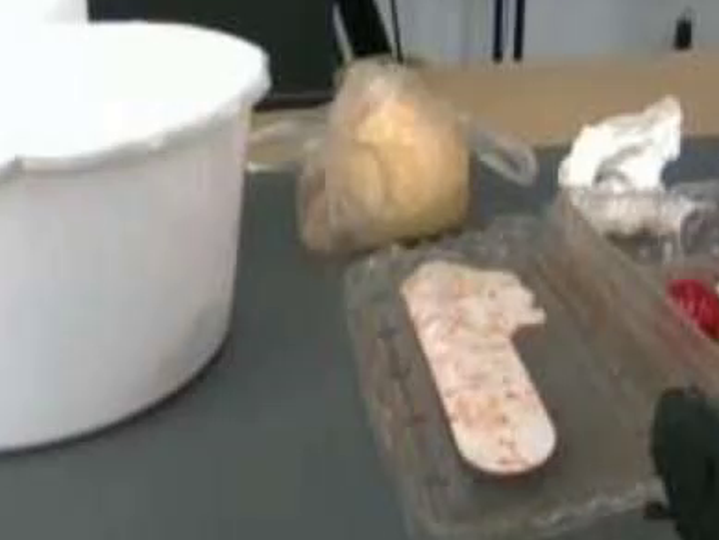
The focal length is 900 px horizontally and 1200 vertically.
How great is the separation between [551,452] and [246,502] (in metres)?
0.113

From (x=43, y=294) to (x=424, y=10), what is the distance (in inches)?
113.51

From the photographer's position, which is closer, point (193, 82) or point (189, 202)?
point (189, 202)

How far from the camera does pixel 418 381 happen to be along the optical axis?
38.3 centimetres

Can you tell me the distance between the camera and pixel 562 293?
1.432 feet

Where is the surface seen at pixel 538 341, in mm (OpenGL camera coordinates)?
(76, -24, -404)

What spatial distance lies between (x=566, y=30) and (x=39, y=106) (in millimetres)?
2905

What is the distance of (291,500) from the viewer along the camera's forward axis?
1.057 ft

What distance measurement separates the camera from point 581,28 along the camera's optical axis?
3216 mm

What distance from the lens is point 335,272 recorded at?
48.7 cm

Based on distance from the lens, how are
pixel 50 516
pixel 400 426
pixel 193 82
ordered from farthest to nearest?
pixel 193 82
pixel 400 426
pixel 50 516

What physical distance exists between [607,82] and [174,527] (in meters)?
0.616

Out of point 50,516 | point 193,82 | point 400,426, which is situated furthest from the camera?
point 193,82

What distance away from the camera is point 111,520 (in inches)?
12.23

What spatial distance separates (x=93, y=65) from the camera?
18.80 inches

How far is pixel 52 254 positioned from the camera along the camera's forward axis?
0.315 metres

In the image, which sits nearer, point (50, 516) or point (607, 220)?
point (50, 516)

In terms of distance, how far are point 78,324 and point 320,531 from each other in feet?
0.359

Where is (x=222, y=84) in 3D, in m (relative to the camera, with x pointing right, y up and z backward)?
(-0.066, 0.066, -0.434)

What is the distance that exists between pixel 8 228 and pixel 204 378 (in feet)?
0.377

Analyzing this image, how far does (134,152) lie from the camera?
315 mm

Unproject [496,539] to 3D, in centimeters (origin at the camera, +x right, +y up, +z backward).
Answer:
(4.5, -6.8, -30.5)

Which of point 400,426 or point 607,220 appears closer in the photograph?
point 400,426
